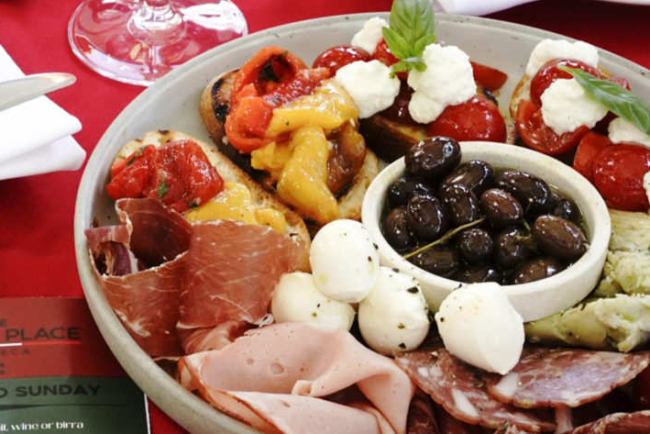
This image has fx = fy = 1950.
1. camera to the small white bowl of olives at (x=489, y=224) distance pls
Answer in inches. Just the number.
25.6
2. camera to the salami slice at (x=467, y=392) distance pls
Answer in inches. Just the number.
24.0
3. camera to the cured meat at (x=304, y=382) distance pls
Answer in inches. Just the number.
24.1
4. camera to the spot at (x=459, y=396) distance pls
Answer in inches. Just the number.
23.9
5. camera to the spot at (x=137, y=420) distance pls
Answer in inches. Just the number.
25.1
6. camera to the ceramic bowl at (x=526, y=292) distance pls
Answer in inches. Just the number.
24.8
